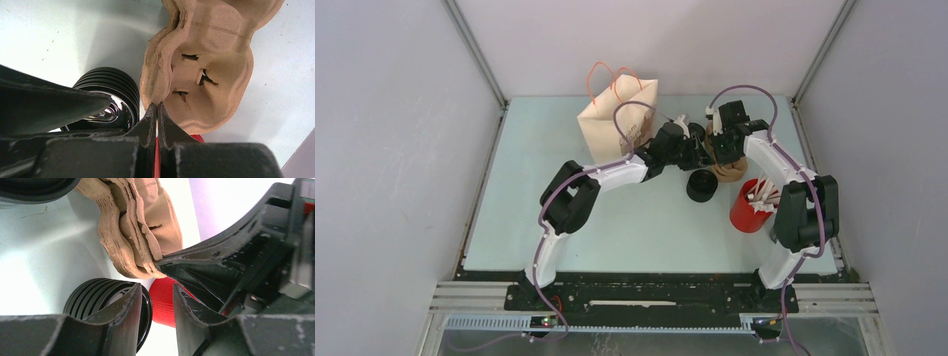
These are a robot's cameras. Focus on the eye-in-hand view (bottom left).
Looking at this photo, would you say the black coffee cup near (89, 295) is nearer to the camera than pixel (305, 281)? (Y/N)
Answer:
N
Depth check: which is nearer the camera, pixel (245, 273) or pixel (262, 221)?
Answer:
pixel (262, 221)
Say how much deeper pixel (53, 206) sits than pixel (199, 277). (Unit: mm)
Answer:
37
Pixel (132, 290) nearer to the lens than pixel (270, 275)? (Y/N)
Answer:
N
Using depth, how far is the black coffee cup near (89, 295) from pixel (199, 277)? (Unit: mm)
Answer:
114
